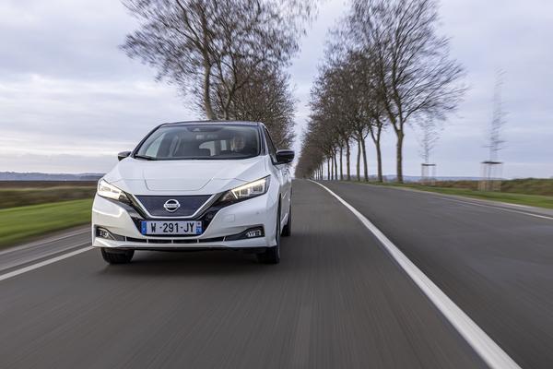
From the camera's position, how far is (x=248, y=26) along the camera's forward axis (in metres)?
28.9

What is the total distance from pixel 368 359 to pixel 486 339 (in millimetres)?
900

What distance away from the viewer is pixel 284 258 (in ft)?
21.5

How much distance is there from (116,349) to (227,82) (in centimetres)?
3565

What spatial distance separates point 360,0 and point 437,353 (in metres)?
38.9

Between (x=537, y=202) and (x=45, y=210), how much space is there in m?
15.4

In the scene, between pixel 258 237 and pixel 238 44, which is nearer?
pixel 258 237

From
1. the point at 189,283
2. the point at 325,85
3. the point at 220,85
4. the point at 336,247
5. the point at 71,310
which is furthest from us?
the point at 325,85

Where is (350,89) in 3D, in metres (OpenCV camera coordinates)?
(6.41, -8.25, 46.91)

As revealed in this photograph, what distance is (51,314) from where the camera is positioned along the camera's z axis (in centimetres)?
407

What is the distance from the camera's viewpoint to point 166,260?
640 cm

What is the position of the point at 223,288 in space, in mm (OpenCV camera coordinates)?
(-484, 947, 4953)

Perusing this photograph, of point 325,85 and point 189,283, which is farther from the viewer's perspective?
point 325,85

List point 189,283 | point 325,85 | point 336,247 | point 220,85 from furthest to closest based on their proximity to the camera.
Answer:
point 325,85
point 220,85
point 336,247
point 189,283

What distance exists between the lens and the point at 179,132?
7199 millimetres

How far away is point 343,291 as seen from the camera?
479 cm

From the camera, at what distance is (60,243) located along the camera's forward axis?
8164 mm

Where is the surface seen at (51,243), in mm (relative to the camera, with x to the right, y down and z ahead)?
(-3401, 883, 8188)

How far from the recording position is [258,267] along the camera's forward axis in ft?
19.7

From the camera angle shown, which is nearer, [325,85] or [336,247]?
[336,247]

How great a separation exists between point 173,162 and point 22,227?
5.18 meters

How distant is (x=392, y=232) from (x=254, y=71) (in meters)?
25.6

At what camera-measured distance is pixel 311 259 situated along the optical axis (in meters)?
6.48
